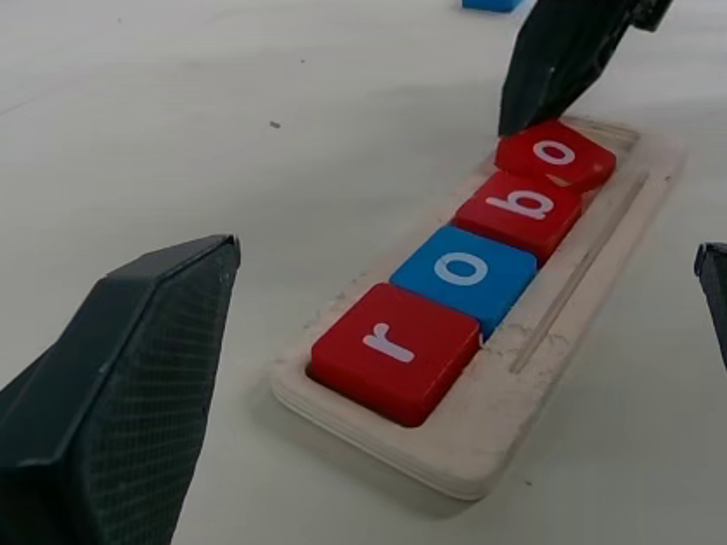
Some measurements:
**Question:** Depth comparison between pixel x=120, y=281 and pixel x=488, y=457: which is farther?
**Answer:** The more distant is pixel x=488, y=457.

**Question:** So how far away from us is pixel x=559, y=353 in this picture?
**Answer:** I'd estimate 15.2 cm.

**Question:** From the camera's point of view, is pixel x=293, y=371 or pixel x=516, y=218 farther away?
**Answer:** Probably pixel x=516, y=218.

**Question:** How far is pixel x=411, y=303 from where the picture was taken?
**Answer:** The depth is 16.2 cm.

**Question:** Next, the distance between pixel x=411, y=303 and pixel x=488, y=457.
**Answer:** Around 4.3 cm, point to point.

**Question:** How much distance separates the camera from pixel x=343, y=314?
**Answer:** It's roughly 16.8 cm from the lens.

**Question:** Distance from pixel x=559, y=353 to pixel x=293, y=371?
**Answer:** Close to 5.9 cm.

